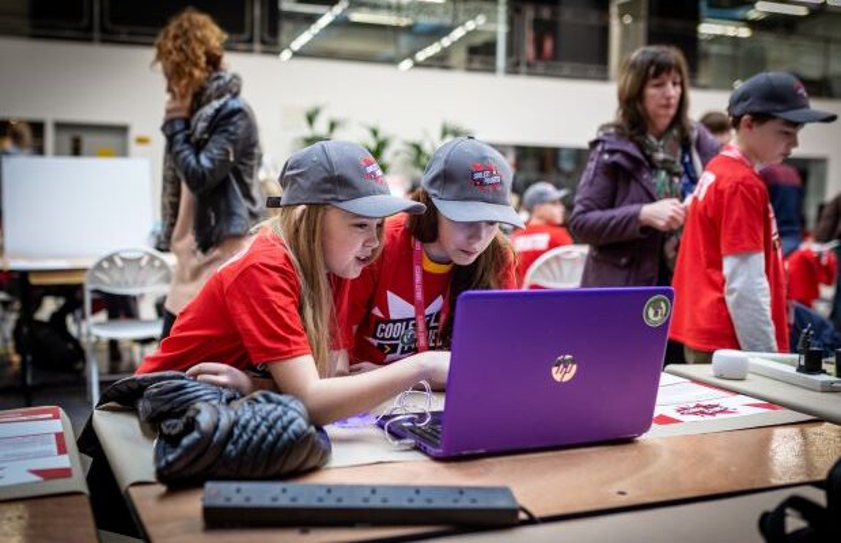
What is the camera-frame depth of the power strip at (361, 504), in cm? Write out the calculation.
Edges: (202, 504), (518, 504)
Real span parallel to the image plane ≈ 37.2 cm
Span in pixels = 518 − 202 = 316 px
Focal length ≈ 830 px
Depth = focal length × real span / span in pixels = 830 × 37.2 / 316 = 97.7 cm
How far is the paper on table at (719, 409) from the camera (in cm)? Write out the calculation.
Edges: (659, 378), (814, 418)
Real span parallel to the image plane ≈ 29.6 cm
Span in pixels = √((814 − 659)² + (418 − 378)²) = 160 px
Depth = focal length × real span / span in pixels = 830 × 29.6 / 160 = 153.6 cm
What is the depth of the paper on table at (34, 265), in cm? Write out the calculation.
Edges: (0, 264), (76, 265)
Real span parallel to the image plane ≈ 38.5 cm
Span in pixels = √((76 − 0)² + (265 − 264)²) = 76 px
Depth = focal length × real span / span in pixels = 830 × 38.5 / 76 = 420.5 cm
